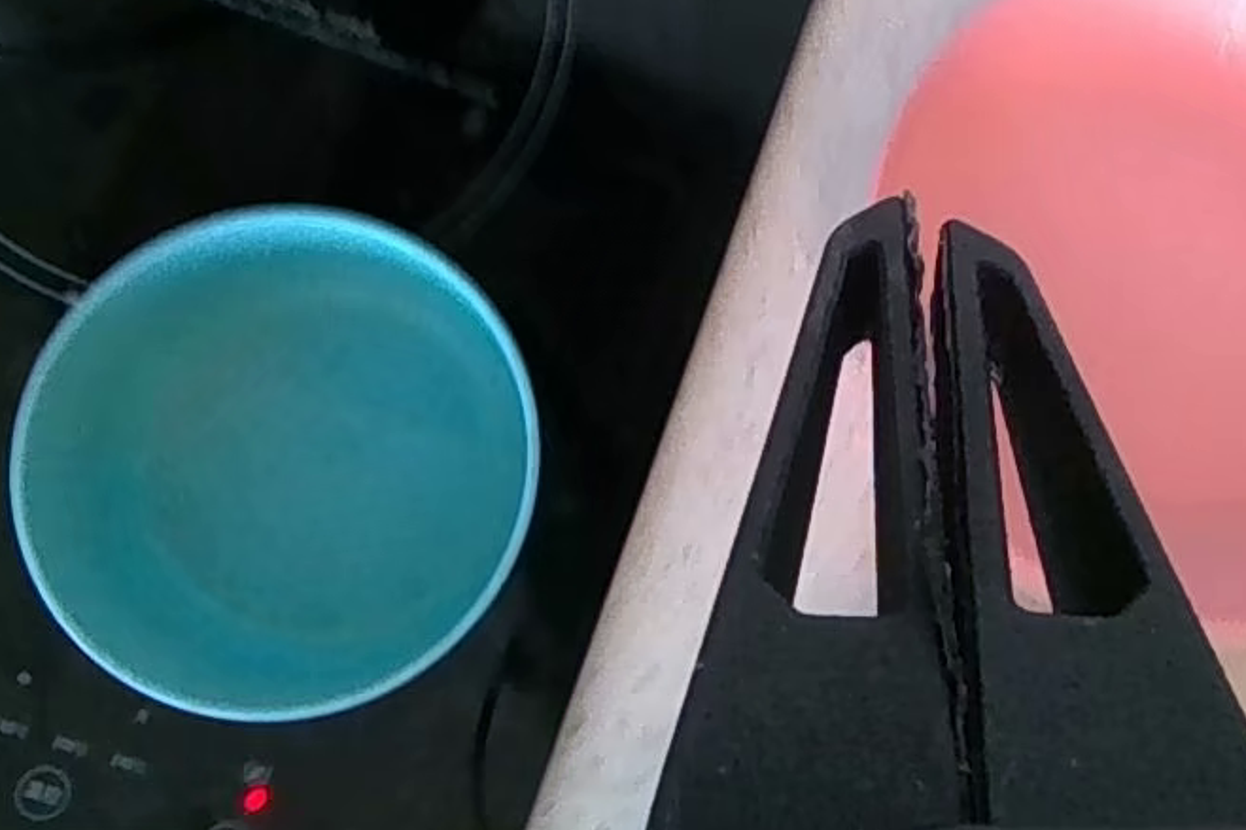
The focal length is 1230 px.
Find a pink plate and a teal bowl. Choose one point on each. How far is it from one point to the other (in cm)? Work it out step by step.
Pink plate: pixel (1178, 121), depth: about 39.1 cm
Teal bowl: pixel (271, 458), depth: about 32.2 cm
Offset in the image plane: about 27.9 cm
Depth offset = 39.1 - 32.2 = 6.9 cm
Total distance = sqrt(offset in the image plane^2 + depth offset^2) = sqrt(27.9^2 + 6.9^2) = 28.7 cm
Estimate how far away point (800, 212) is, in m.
0.37
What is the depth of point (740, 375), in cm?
35.9
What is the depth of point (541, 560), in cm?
34.2
